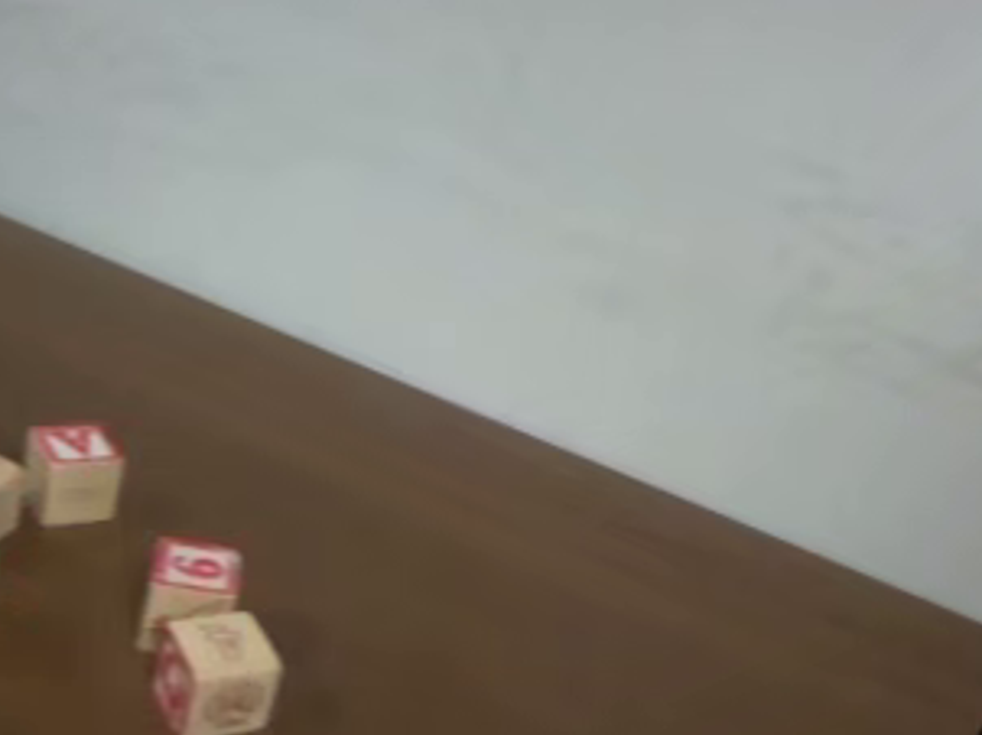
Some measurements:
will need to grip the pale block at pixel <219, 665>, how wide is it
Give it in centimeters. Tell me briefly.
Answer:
Something like 4.5 centimetres.
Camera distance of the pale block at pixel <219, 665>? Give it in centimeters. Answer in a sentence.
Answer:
That's 34.8 centimetres.
